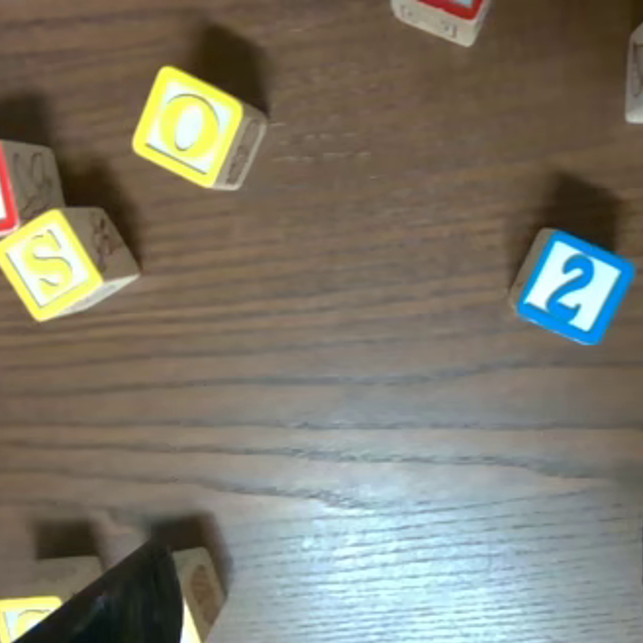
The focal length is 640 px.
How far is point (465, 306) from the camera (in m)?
0.239
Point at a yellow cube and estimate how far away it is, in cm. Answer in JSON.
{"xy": [69, 263], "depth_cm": 21.6}
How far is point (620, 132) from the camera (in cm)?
22.3
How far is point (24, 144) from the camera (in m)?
0.221
